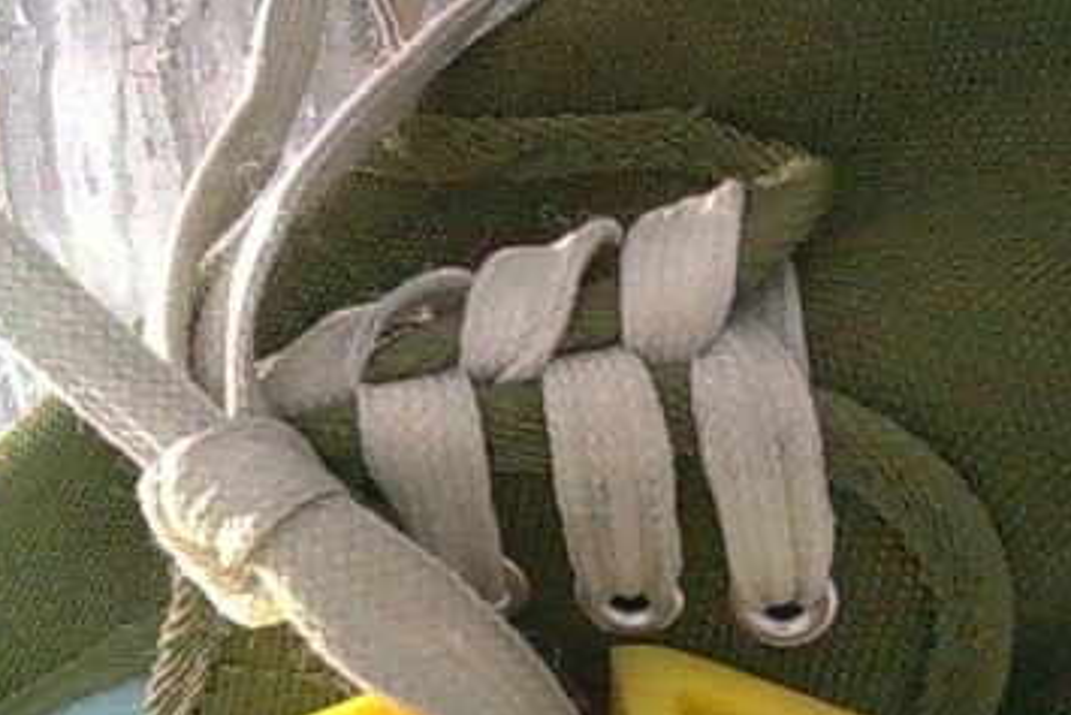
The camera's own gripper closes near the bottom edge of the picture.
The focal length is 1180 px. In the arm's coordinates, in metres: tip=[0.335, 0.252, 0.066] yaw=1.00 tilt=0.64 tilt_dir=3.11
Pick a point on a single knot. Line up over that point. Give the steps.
Single knot: at (236, 511)
Going straight down, the gripper lands at: (560, 709)
Gap right in the image ~ -0.015 m
Gap up in the image ~ 0.018 m
Image right, in the arm's axes = (cos(yaw), sin(yaw)) = (cos(1.00), sin(1.00)) = (0.540, 0.841)
Image up, in the arm's axes = (-sin(yaw), cos(yaw)) = (-0.841, 0.540)
Move = gap right * image right + gap up * image up = -0.015 * (0.540, 0.841) + 0.018 * (-0.841, 0.540) = (-0.023, -0.003) m
Goal = tip + move = (0.335, 0.252) + (-0.023, -0.003) = (0.312, 0.249) m
Length of the move = sqrt((-0.023)**2 + (-0.003)**2) = 0.023 m
Lined up before the move (within 0.02 m)? 0.023 >= 0.02, so no
